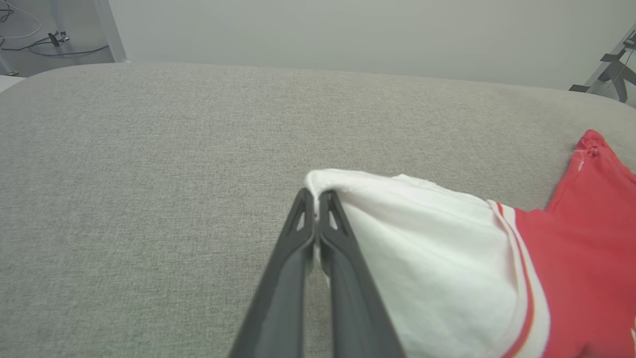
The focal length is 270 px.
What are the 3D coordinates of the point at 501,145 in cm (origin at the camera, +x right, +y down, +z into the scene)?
(20.2, -3.7, 30.0)

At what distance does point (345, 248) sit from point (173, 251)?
0.470 ft

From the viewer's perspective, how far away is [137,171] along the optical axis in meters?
0.21

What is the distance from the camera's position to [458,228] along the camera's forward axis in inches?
4.73

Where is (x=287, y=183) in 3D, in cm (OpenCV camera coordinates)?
(-2.5, 0.4, 22.0)

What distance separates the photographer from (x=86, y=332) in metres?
0.14

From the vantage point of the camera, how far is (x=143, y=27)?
1.742 ft

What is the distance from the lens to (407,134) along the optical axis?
0.951ft

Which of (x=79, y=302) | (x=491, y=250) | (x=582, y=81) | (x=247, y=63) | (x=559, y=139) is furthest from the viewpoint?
(x=582, y=81)

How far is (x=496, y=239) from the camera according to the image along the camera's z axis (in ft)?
0.40

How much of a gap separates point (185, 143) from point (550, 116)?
1.576 feet

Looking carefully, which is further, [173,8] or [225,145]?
[173,8]

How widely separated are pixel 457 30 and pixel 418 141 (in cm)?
47.4

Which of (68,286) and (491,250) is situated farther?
(68,286)

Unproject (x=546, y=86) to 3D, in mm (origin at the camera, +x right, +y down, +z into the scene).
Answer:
(624, -253, 732)

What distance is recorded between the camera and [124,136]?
23.6cm

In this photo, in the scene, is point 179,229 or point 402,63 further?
point 402,63

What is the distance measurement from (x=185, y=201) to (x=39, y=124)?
0.621ft

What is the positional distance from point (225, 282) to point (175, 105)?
0.20 metres

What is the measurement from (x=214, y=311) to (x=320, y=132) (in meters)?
0.18

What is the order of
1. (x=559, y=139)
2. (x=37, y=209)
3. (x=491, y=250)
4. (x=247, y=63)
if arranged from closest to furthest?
(x=491, y=250) → (x=37, y=209) → (x=559, y=139) → (x=247, y=63)

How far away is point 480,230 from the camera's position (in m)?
0.12

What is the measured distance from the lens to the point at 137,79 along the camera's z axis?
0.31 metres
